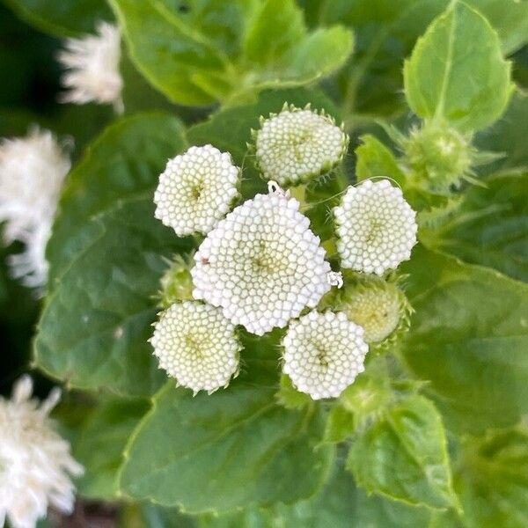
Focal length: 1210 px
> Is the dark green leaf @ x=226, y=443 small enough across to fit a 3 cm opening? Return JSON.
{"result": true}
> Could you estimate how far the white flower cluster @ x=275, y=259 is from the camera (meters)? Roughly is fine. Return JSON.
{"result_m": 0.07}
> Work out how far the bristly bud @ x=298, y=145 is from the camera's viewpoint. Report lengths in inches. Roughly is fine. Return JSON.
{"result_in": 3}
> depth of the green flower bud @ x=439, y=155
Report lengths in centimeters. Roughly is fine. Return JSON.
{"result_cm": 8}
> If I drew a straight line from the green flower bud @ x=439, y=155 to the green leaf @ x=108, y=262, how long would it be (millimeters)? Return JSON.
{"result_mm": 24}
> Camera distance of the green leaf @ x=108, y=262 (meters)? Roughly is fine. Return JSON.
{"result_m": 0.08}
